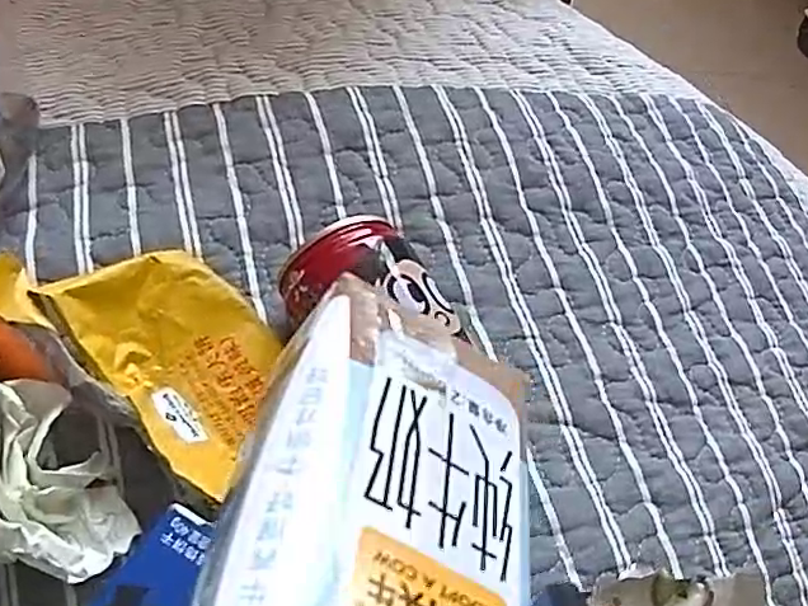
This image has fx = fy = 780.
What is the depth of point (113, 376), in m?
0.246
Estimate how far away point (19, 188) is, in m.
0.304
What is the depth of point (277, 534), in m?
0.096
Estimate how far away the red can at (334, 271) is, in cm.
26.7
